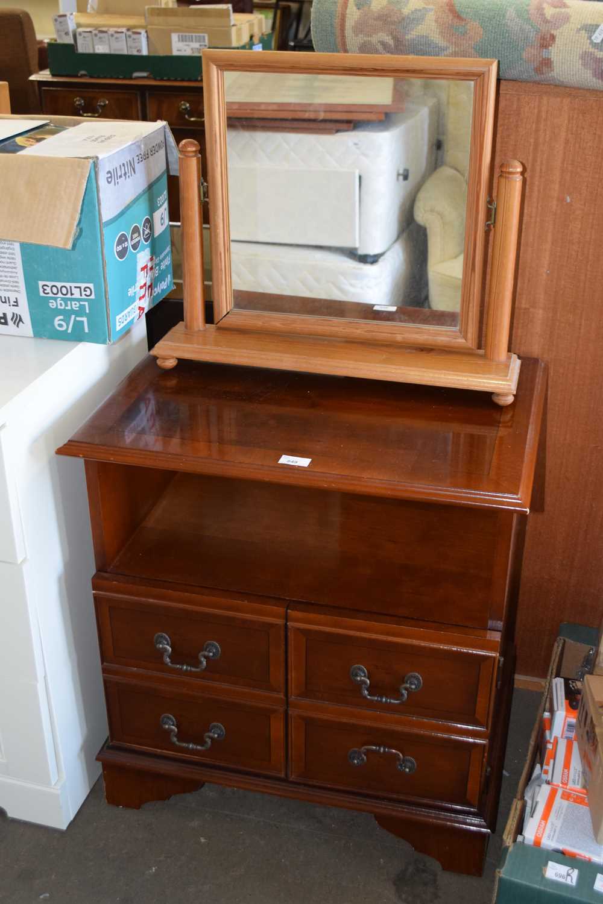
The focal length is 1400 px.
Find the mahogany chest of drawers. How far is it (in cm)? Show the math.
Location: (312, 591)
Opposite edges: (153, 360), (482, 866)
Size in pixels = sqrt((482 - 153)^2 + (866 - 360)^2) = 604 px
Physical size: about 92.6 cm
Depth = focal length * physical size / size in pixels = 1400 * 92.6 / 604 = 214.6 cm
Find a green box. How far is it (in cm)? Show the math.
Location: (131, 63)
Opposite edges: (48, 63), (271, 49)
Size in pixels = sqrt((271 - 48)^2 + (63 - 49)^2) = 223 px
Physical size: about 60.2 cm
Depth = focal length * physical size / size in pixels = 1400 * 60.2 / 223 = 377.9 cm
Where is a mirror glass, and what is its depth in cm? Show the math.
Location: (347, 194)
Opposite edges: (275, 73), (427, 325)
Size in pixels = sqrt((427 - 275)^2 + (325 - 73)^2) = 294 px
Physical size: about 44.2 cm
Depth = focal length * physical size / size in pixels = 1400 * 44.2 / 294 = 210.5 cm
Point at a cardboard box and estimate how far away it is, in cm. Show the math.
Location: (195, 27)
Opposite edges: (148, 29), (253, 25)
Size in pixels = sqrt((253 - 148)^2 + (29 - 25)^2) = 105 px
Physical size: about 27.8 cm
Depth = focal length * physical size / size in pixels = 1400 * 27.8 / 105 = 370.7 cm
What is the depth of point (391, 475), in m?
1.990
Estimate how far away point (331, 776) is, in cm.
218.8
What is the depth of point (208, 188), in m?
2.156
